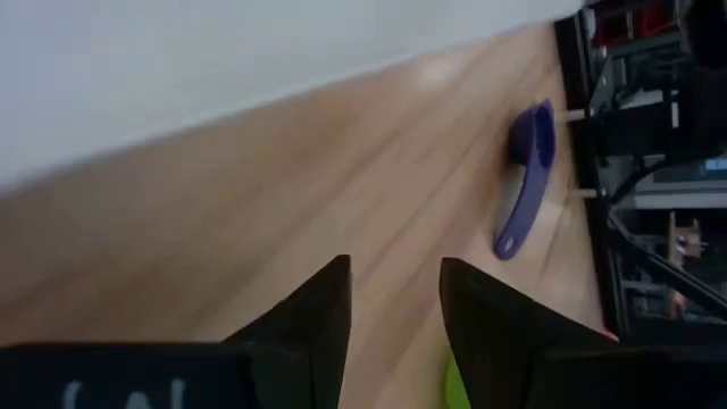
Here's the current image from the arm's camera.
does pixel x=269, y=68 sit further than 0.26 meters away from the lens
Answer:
no
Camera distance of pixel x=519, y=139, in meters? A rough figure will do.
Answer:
Pixel x=519, y=139 sits about 0.28 meters away.
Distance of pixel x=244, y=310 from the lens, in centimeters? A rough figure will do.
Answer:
Roughly 11 centimeters from the viewpoint.
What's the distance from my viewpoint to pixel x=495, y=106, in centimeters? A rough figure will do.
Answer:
It's about 26 centimeters away.
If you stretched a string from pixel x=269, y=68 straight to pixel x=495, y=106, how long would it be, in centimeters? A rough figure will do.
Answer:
Approximately 19 centimeters.
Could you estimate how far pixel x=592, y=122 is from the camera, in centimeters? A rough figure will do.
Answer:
Pixel x=592, y=122 sits about 43 centimeters away.
